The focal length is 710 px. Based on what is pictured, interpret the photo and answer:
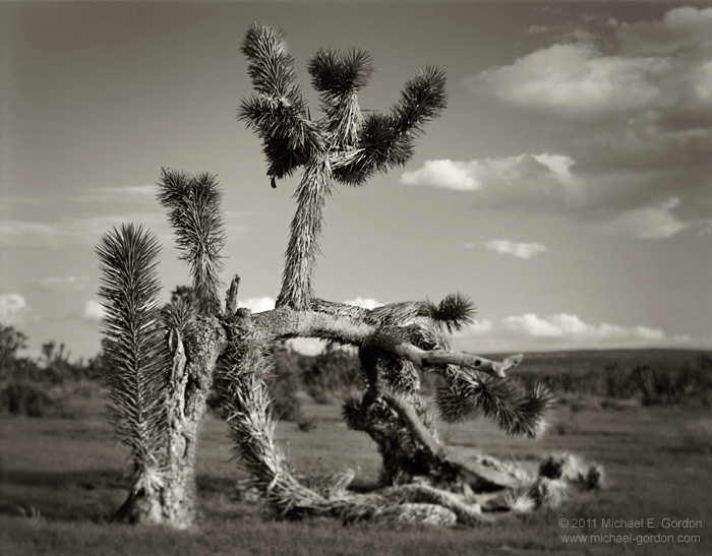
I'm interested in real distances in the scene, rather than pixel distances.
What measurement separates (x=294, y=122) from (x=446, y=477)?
5366 mm

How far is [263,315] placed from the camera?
9.12m

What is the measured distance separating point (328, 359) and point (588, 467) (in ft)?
51.9

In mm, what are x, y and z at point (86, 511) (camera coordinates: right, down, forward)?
(-3422, 2976, 9000)

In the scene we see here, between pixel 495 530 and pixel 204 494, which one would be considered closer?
pixel 495 530

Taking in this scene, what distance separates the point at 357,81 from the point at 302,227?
2.18 metres

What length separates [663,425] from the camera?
58.0 ft

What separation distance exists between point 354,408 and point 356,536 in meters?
3.03

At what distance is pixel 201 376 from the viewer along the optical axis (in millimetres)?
8445

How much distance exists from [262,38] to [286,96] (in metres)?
0.80

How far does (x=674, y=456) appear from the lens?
13.7 metres

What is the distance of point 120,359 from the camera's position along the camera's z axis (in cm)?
795

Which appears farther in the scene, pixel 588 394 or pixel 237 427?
pixel 588 394

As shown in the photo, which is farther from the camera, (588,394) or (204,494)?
(588,394)

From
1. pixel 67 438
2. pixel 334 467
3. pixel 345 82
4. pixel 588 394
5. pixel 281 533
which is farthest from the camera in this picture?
pixel 588 394

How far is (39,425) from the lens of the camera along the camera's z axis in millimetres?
17859

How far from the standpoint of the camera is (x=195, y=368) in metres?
8.43

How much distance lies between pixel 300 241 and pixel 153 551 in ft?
13.4

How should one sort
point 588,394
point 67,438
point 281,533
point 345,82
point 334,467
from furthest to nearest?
point 588,394 → point 67,438 → point 334,467 → point 345,82 → point 281,533

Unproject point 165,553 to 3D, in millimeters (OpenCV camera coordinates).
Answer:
(-1913, 2765, 7098)

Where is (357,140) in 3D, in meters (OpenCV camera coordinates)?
(0.02, -1.92, 9.90)

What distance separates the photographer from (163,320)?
332 inches

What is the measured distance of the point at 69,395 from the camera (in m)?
24.4
